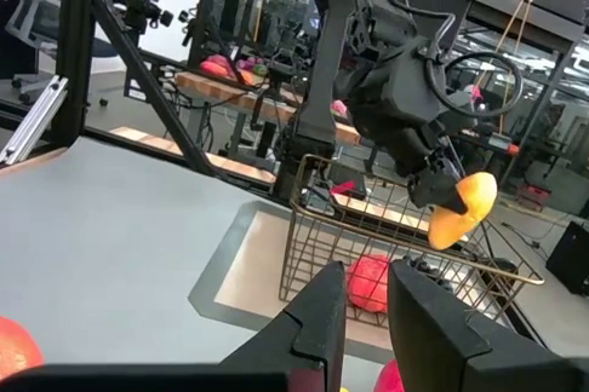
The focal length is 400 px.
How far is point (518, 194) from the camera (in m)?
5.061
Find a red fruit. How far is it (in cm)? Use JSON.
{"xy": [367, 272], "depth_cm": 44.8}
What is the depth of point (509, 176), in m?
5.056
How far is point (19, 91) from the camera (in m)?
3.137
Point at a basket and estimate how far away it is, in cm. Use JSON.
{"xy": [378, 223], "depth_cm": 71.3}
